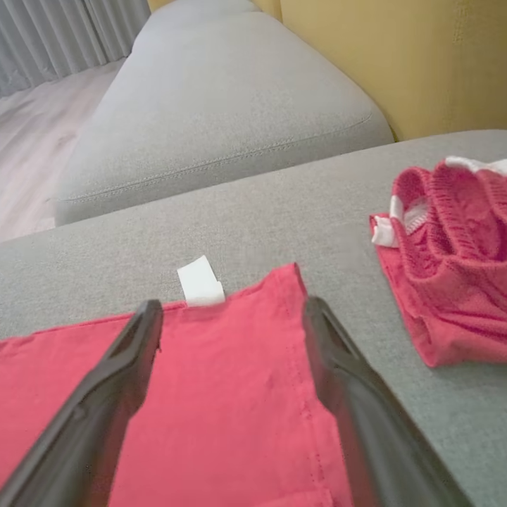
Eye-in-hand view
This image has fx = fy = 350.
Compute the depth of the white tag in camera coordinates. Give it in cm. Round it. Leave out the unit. 25
